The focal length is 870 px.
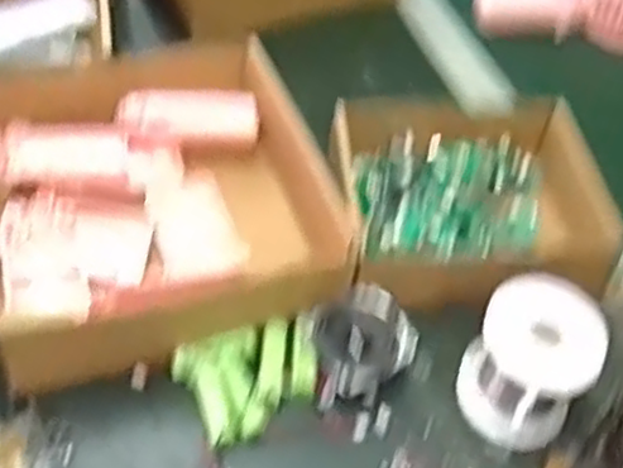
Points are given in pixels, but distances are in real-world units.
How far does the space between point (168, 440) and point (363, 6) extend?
1.387ft

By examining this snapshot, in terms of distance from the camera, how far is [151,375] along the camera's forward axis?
1.646 ft

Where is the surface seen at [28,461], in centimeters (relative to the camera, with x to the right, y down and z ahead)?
(-15.1, 12.1, 46.2)

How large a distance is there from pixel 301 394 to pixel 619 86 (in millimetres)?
465

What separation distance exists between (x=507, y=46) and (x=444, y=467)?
446 mm

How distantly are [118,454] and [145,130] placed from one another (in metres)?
0.222

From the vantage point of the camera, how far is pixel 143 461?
1.532 feet

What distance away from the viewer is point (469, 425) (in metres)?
0.503

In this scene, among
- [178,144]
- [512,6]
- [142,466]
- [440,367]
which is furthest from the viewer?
[512,6]

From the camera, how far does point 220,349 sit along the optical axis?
0.504m

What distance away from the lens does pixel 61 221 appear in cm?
52.8

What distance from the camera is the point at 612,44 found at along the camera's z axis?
2.570 feet

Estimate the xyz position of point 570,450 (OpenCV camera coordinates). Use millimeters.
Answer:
(139, 117, 473)

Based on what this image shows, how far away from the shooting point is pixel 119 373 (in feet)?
1.646

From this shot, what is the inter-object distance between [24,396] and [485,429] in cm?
26.2

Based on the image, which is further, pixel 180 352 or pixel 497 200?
pixel 497 200

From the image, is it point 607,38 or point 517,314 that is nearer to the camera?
point 517,314

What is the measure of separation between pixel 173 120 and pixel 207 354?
6.89 inches

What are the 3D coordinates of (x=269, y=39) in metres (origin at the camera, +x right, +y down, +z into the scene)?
(-0.033, -0.153, 0.689)

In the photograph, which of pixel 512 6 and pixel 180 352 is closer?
pixel 180 352

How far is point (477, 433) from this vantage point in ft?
1.642

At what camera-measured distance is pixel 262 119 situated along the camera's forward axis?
0.595 metres

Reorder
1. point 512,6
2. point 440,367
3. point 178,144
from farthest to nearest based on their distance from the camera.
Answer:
point 512,6 → point 178,144 → point 440,367
